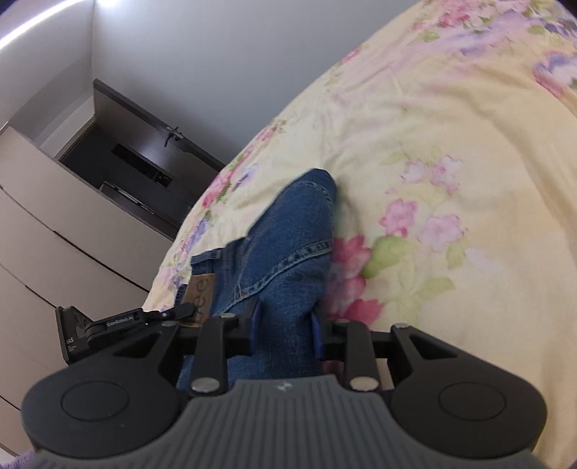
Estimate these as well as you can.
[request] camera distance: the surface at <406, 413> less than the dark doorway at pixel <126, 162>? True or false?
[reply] true
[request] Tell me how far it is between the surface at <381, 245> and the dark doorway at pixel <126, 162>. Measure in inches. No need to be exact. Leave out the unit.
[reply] 194
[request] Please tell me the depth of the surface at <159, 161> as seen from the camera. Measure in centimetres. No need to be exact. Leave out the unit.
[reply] 242
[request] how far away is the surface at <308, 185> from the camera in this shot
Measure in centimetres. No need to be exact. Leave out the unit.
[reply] 24
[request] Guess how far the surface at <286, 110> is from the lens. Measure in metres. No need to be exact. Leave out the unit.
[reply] 0.69
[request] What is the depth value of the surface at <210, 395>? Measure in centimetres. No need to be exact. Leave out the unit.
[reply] 5
